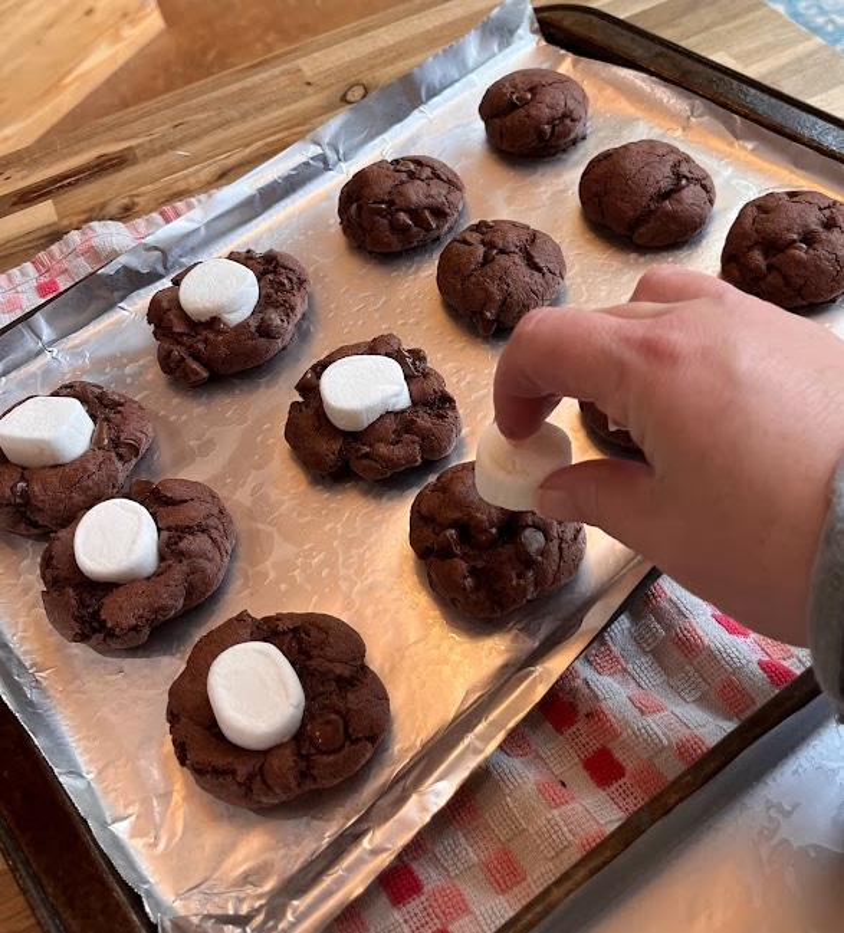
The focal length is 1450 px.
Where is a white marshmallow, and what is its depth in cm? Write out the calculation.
Pixel: (255, 696)
Endpoints: (237, 644), (272, 746)
Apparent size = sqrt((272 - 237)**2 + (746 - 644)**2) = 108 px
Actual size ~ 3.1 cm
Depth = focal length * actual size / apparent size = 1450 * 3.1 / 108 = 41.6 cm
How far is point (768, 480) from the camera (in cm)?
31.4
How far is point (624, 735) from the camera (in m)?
0.432
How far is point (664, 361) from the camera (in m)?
0.325
